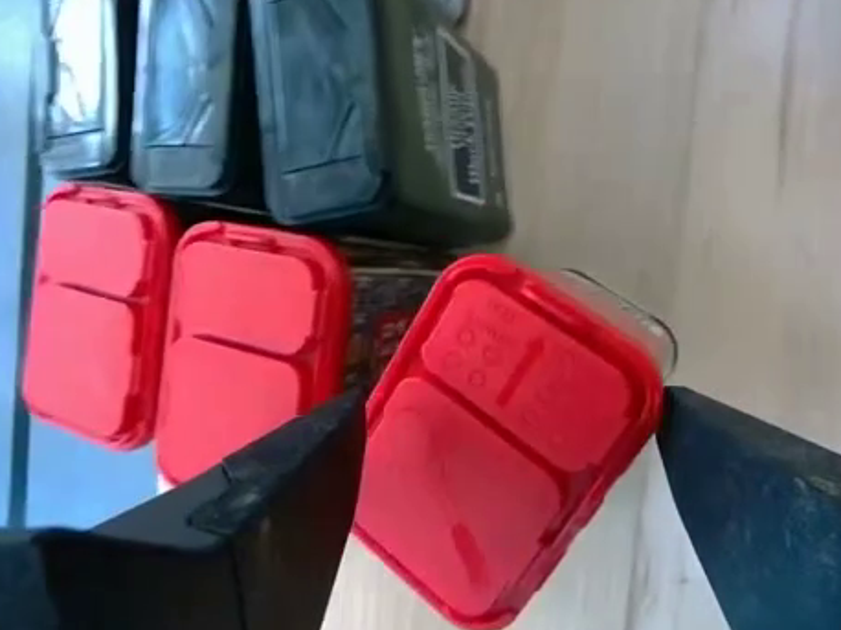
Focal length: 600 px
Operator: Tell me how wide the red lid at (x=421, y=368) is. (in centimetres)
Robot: Around 4.3 centimetres across.
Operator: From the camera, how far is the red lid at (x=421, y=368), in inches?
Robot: I'd estimate 4.1 inches.
